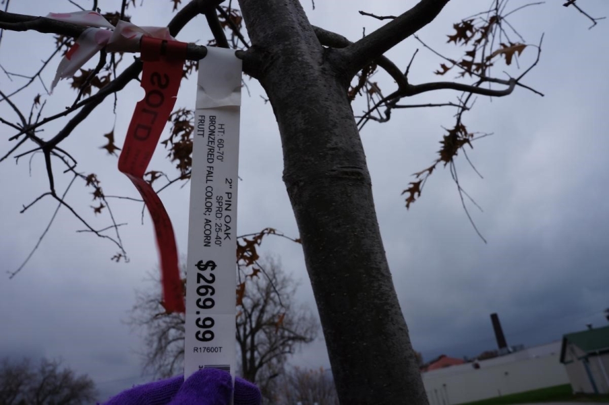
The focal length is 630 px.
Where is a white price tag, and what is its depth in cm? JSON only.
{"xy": [214, 217], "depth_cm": 34.7}
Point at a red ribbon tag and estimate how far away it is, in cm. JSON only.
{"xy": [145, 146], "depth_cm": 38.9}
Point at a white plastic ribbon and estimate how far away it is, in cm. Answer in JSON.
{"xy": [99, 40], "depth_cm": 40.4}
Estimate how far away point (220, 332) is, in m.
0.329
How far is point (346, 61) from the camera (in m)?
0.397
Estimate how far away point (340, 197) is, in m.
0.343
